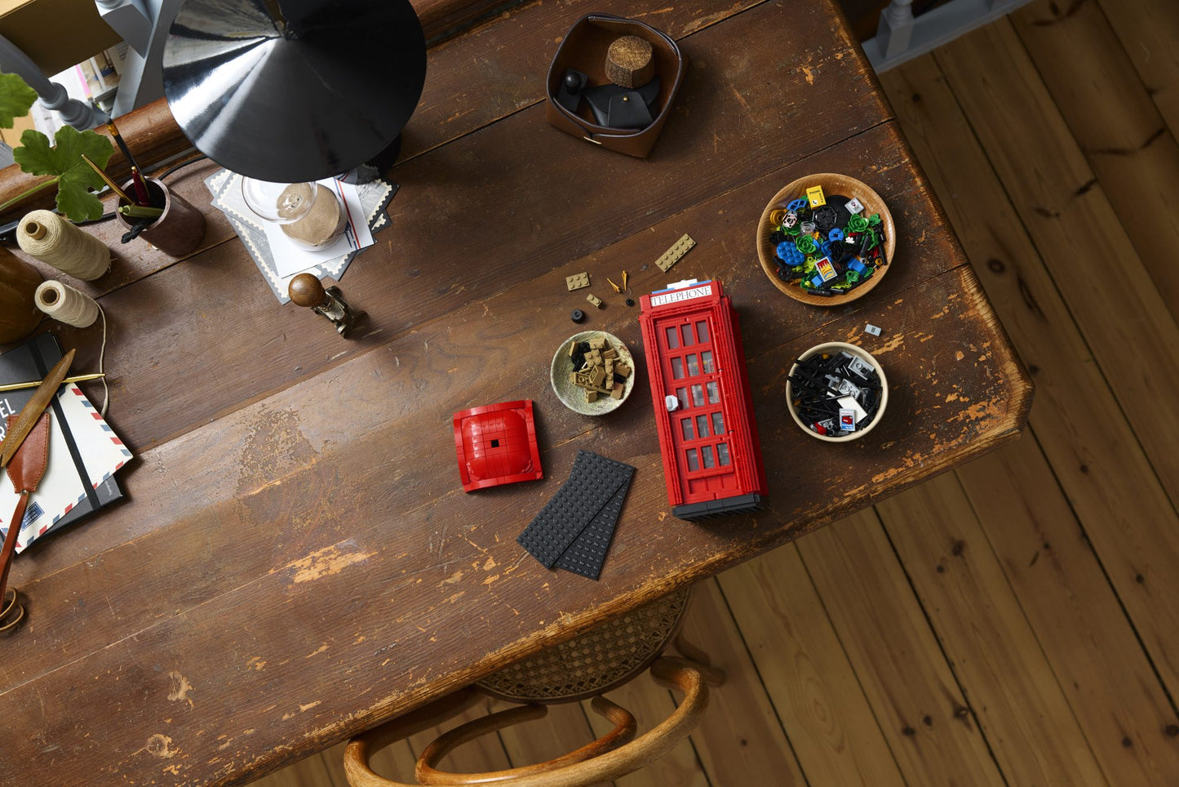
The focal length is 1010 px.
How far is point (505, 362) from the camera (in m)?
1.138
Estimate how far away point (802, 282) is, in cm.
110.6
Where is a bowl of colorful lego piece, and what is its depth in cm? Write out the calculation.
Location: (826, 240)
Edge pixels: (757, 249), (894, 230)
Span in the image = sqrt((894 - 757)^2 + (249 - 230)^2) = 138 px
Real span ≈ 15.1 cm
Depth = focal length * real span / span in the image = 1010 * 15.1 / 138 = 110.5 cm
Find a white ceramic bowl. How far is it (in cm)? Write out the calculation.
Location: (861, 357)
Edge pixels: (831, 442), (849, 344)
Span in the image = sqrt((849 - 831)^2 + (442 - 344)^2) = 100 px
Real span ≈ 10.6 cm
Depth = focal length * real span / span in the image = 1010 * 10.6 / 100 = 107.1 cm
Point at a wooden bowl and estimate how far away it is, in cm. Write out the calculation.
Location: (828, 188)
Edge pixels: (765, 272), (879, 197)
Span in the image = sqrt((879 - 765)^2 + (272 - 197)^2) = 136 px
Real span ≈ 14.9 cm
Depth = focal length * real span / span in the image = 1010 * 14.9 / 136 = 110.7 cm
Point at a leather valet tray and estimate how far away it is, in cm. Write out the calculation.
Location: (595, 68)
Edge pixels: (596, 15), (630, 155)
Span in the image = sqrt((630 - 596)^2 + (155 - 15)^2) = 144 px
Real span ≈ 16.2 cm
Depth = focal length * real span / span in the image = 1010 * 16.2 / 144 = 113.6 cm
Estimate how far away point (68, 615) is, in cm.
115.5
